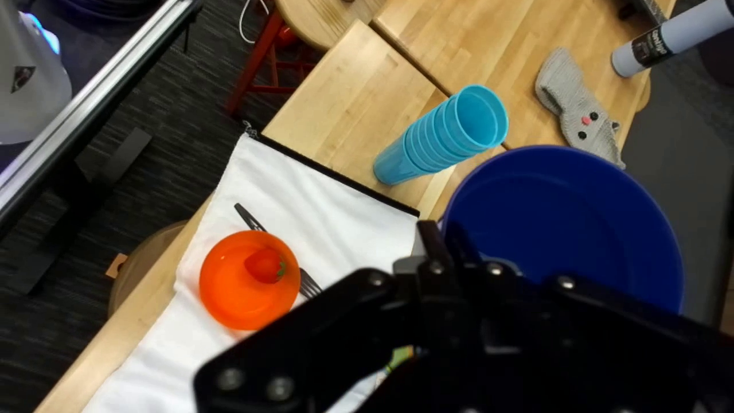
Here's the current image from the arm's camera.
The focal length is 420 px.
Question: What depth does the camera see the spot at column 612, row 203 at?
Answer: 0.202 meters.

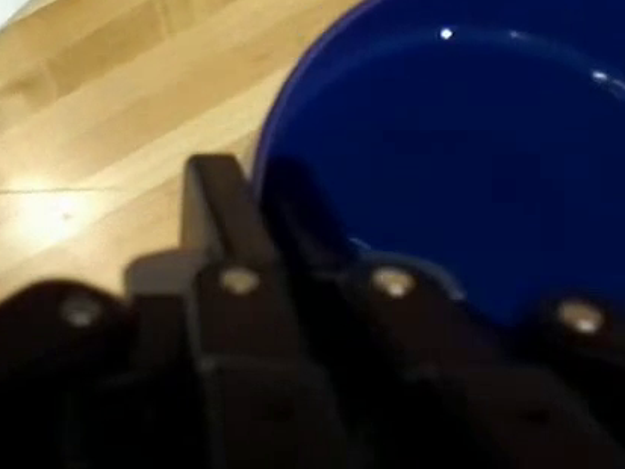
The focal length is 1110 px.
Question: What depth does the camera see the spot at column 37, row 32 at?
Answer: 0.574 meters.

